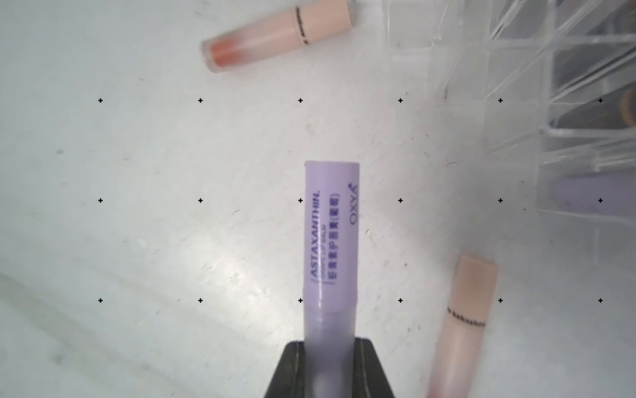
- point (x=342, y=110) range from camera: 170 millimeters
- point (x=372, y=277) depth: 167 millimeters
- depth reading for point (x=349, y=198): 74 millimeters
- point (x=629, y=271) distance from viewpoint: 137 millimeters
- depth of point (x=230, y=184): 189 millimeters
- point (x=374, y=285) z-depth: 167 millimeters
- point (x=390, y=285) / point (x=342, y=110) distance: 101 millimeters
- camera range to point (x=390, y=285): 165 millimeters
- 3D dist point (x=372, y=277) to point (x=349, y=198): 106 millimeters
